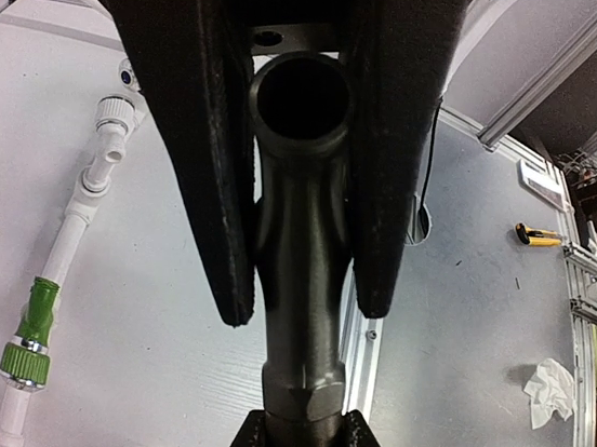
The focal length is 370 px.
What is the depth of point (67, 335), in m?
0.31
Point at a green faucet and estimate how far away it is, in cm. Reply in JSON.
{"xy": [31, 335], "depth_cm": 20.5}
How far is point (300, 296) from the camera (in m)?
0.07
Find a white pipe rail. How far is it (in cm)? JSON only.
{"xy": [67, 238], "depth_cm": 33.0}
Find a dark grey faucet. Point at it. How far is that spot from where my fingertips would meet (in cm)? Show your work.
Where the fingertips would meet: pixel (309, 422), depth ≈ 9.4 cm
Dark grey faucet: pixel (302, 189), depth ≈ 6.5 cm
Ahead = object depth - fingertip depth = 6.5 - 9.4 = -2.9 cm
Right of the fingertips ≈ -0.1 cm
Down from the fingertips ≈ -6.0 cm
Total distance = sqrt(ahead^2 + right^2 + down^2) = sqrt((-2.9)^2 + (-0.1)^2 + (-6.0)^2) = 6.7 cm
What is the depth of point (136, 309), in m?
0.35
